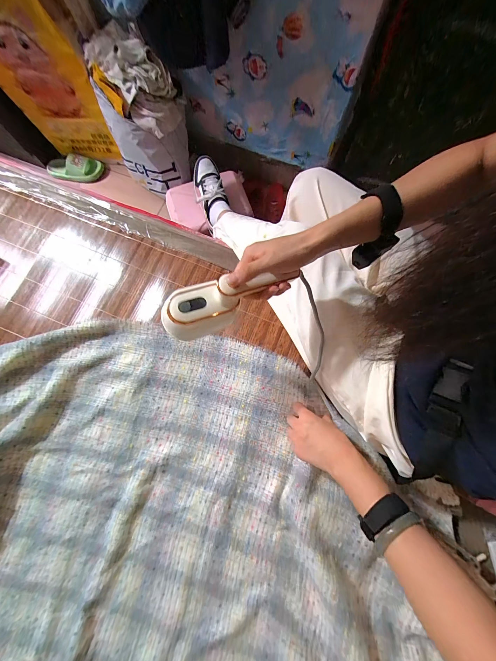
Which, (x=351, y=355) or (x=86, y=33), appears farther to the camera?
(x=86, y=33)

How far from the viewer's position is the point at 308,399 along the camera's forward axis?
0.533m

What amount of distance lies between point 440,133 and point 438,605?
1.080 m

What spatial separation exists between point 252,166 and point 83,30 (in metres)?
0.624

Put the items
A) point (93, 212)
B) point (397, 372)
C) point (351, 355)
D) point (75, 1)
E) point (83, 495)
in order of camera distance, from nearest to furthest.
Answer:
1. point (397, 372)
2. point (351, 355)
3. point (83, 495)
4. point (93, 212)
5. point (75, 1)

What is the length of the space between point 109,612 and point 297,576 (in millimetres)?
335

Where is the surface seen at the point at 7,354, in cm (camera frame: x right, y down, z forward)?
(-48.7, 4.8, 53.3)

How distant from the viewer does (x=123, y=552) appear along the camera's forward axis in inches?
18.98

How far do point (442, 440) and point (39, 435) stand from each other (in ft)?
2.276

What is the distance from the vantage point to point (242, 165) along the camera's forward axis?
3.573ft

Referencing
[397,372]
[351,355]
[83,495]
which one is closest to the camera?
[397,372]

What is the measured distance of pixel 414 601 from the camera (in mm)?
272

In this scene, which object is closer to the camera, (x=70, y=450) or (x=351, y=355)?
(x=351, y=355)

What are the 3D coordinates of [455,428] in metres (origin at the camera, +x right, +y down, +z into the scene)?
(0.253, 0.119, 0.322)

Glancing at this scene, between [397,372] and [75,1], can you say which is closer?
[397,372]

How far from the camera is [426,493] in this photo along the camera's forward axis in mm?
486

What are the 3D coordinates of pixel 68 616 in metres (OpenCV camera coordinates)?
(-0.312, 0.496, 0.457)

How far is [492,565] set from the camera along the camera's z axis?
0.452m

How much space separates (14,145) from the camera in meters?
1.080

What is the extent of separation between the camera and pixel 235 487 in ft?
1.655

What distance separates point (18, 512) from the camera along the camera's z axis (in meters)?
0.496

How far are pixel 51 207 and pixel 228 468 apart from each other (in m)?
0.742

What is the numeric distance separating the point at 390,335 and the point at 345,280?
0.436 ft
